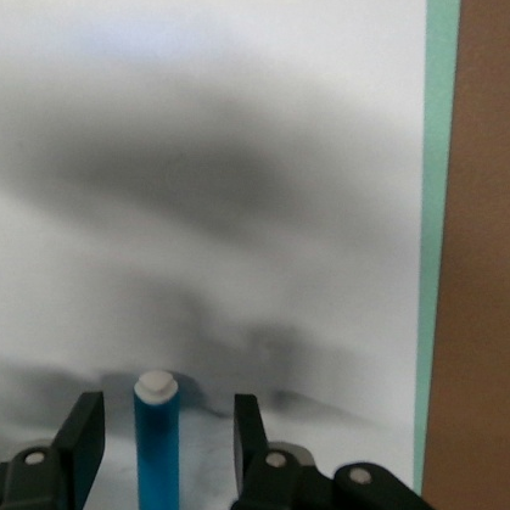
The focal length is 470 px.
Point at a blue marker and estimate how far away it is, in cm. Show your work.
Position in the image: (155, 455)
Edge pixels: (136, 455), (179, 455)
Size in the image = 179 - 136 = 43 px
Real size ≈ 1.5 cm
Depth = focal length * real size / size in the image = 470 * 1.5 / 43 = 16.4 cm
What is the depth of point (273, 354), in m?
0.168
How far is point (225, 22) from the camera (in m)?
0.136
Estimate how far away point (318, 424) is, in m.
0.177
